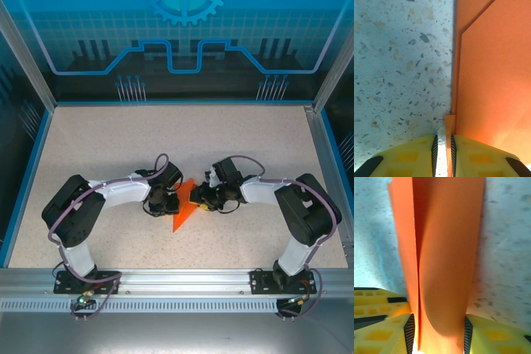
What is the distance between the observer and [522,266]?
0.067 metres

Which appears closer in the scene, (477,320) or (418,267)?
(477,320)

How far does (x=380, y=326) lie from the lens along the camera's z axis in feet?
0.230

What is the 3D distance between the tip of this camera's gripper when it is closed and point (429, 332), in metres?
0.047

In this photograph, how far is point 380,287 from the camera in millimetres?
216

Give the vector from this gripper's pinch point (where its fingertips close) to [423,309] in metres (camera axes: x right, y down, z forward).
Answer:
(-0.014, 0.003, 0.033)

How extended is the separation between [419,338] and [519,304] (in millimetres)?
117

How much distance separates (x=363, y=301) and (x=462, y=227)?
0.124 meters

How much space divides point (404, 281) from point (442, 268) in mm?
73

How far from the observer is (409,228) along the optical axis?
0.370ft

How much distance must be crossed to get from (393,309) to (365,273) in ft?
0.493

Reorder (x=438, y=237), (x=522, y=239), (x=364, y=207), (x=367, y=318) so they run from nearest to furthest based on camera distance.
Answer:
1. (x=522, y=239)
2. (x=438, y=237)
3. (x=367, y=318)
4. (x=364, y=207)

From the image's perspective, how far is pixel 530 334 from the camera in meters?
0.065

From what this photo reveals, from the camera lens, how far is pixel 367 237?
0.190 meters

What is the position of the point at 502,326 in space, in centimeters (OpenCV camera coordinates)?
(2.9, 3.0, 7.2)

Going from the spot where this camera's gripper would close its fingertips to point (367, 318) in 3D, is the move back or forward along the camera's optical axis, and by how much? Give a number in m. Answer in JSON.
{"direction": "forward", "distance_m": 0.022}

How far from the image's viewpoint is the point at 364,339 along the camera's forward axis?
6.0cm

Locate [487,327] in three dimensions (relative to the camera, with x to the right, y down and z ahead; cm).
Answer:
(2.2, 3.0, 7.1)

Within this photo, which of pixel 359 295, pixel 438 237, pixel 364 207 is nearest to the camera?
pixel 438 237

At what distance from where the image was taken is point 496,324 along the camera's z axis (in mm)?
74

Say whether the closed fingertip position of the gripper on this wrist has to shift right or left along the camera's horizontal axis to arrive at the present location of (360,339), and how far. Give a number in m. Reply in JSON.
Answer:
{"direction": "left", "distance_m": 0.032}

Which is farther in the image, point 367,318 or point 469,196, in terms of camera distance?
point 367,318

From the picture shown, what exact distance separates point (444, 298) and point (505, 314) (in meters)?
0.040

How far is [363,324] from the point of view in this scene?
10.9 cm

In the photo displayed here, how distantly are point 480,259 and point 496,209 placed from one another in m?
0.027

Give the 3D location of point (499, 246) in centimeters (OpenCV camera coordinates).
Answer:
(2.8, -0.9, 7.1)

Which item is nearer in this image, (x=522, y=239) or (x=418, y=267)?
(x=522, y=239)
